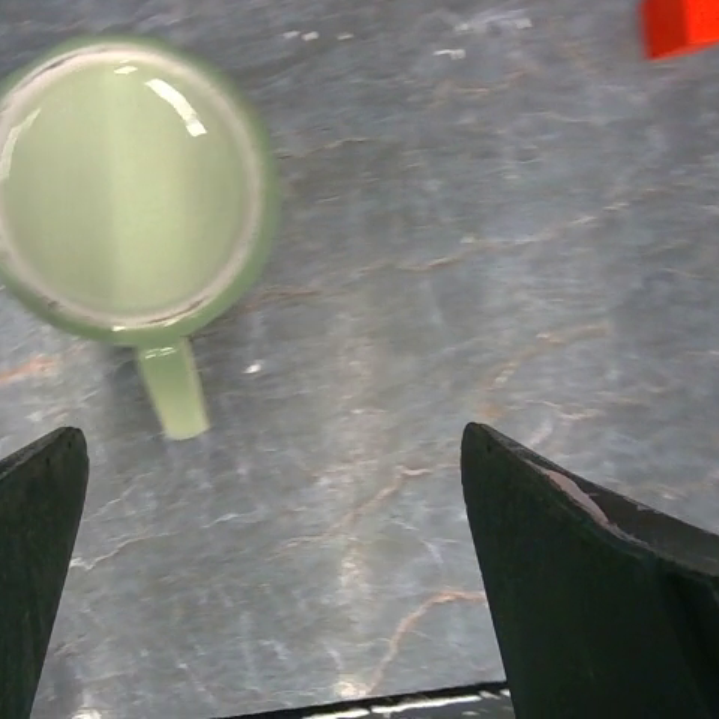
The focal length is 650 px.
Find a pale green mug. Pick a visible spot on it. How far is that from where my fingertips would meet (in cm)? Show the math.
Where the fingertips would meet: pixel (271, 442), depth ≈ 14.9 cm
Pale green mug: pixel (122, 187), depth ≈ 16.4 cm
Forward = object depth - fingertip depth = 16.4 - 14.9 = 1.5 cm
Right of the fingertips ≈ -3.8 cm
Down from the fingertips ≈ -6.3 cm
Straight-line distance = sqrt(forward^2 + right^2 + down^2) = sqrt(1.5^2 + (-3.8)^2 + (-6.3)^2) = 7.5 cm
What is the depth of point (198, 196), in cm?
16.7
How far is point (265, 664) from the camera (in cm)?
29.0
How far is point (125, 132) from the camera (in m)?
0.162
